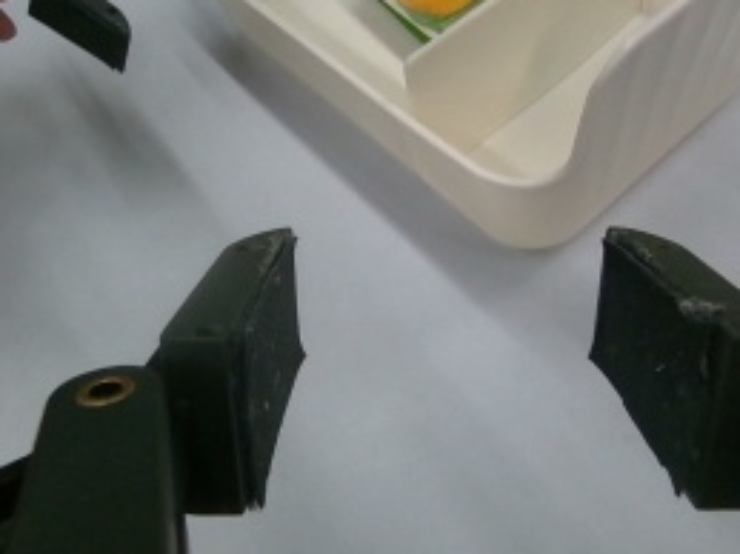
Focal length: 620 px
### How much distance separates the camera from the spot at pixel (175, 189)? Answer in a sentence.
That's 276 mm.

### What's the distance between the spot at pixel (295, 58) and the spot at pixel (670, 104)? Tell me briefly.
Best guess: 146 mm.

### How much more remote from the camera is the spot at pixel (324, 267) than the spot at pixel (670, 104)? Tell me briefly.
Looks like 57 mm.

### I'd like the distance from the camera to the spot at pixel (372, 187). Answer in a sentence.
I'd estimate 247 mm.

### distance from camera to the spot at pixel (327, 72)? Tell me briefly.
Around 223 mm.

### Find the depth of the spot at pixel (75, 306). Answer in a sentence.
It's 258 mm away.

